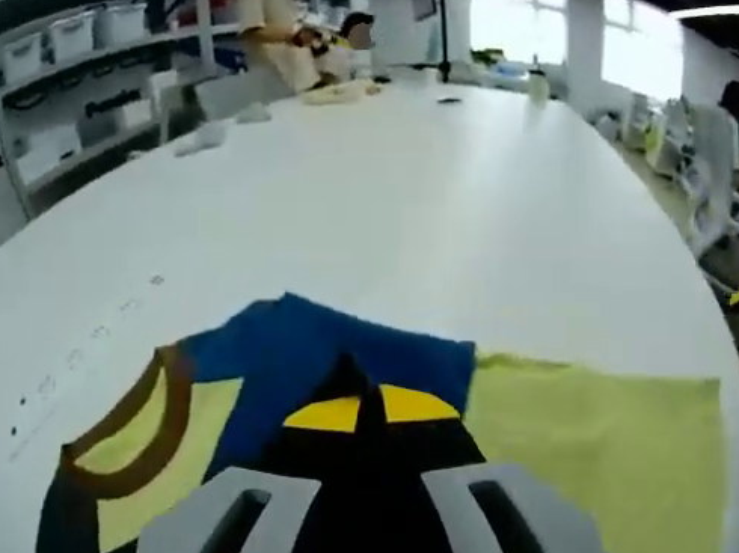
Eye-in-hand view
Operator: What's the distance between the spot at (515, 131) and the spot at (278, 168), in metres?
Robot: about 0.552 m
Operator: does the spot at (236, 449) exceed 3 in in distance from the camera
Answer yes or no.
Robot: yes
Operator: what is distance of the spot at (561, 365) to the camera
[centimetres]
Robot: about 18.9 cm
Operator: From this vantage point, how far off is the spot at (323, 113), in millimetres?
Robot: about 827 mm
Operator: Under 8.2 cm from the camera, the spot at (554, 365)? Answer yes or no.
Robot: no
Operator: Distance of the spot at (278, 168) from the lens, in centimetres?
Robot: about 48.6 cm
